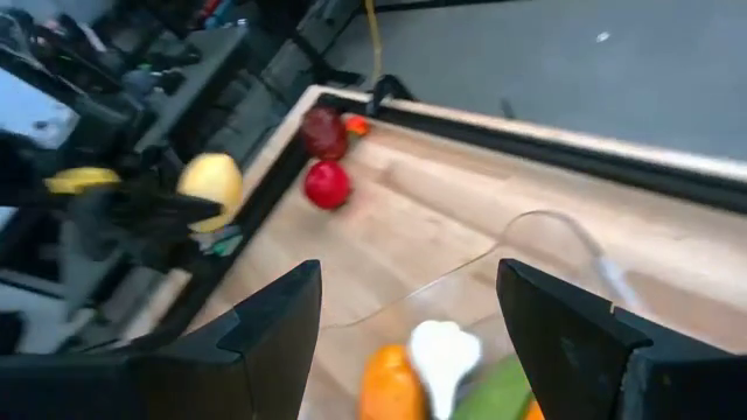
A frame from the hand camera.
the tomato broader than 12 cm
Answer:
no
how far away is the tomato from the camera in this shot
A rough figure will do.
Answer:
54 cm
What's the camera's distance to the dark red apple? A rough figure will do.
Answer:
60 cm
